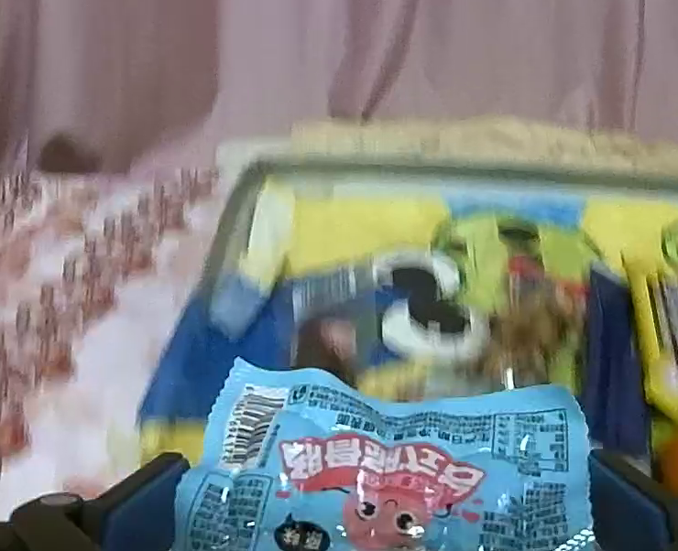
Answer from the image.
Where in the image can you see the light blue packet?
(383, 505)

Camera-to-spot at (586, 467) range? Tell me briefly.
About 0.126 m.

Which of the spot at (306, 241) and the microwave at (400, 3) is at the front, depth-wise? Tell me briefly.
I don't see a microwave.

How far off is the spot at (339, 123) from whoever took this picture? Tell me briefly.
0.601 m from the camera.

